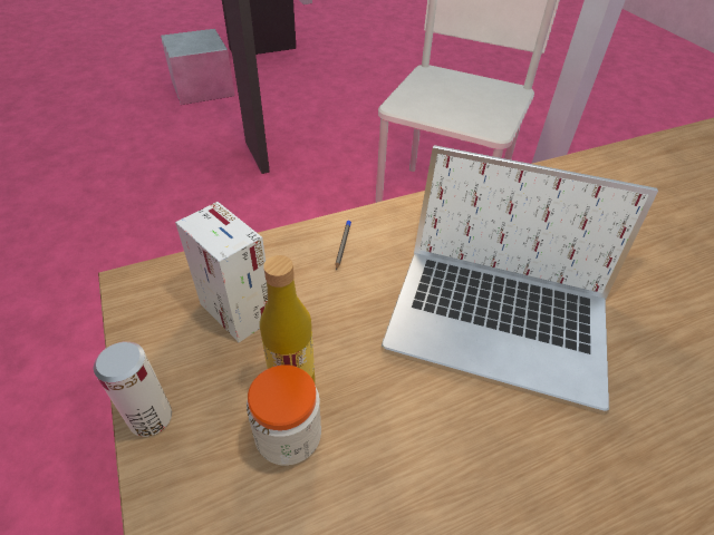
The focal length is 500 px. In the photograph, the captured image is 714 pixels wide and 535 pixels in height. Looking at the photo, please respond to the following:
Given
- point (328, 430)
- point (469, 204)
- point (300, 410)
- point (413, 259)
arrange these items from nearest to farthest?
point (300, 410), point (328, 430), point (469, 204), point (413, 259)

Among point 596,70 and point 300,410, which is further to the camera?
point 596,70

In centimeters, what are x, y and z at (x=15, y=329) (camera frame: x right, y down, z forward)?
(-104.7, 19.0, 151.8)

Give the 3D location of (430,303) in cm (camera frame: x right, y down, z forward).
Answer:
(11.3, 5.6, 76.7)

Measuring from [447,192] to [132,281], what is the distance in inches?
20.61

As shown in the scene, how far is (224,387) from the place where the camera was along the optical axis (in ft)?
2.20

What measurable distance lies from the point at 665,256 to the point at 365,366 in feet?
1.91

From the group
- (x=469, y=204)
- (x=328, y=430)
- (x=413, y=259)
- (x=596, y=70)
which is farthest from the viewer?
(x=596, y=70)

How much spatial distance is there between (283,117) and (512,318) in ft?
6.53

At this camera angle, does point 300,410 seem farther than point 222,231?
No

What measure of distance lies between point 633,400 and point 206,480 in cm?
56.1

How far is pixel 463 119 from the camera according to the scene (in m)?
1.57

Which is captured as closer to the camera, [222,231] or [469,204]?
[222,231]

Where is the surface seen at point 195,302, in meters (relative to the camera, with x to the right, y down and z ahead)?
(-0.251, 0.055, 0.772)

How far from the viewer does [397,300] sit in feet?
2.53

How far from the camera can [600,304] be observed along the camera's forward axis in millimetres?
774

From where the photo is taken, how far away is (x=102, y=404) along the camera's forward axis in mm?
1351

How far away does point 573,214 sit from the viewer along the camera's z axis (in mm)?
726

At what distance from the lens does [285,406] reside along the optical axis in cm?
54.1

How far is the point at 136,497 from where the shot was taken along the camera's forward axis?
56.7 cm

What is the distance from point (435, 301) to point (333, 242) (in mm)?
220

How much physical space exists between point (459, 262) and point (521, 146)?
1710mm

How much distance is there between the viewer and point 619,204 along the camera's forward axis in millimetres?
698
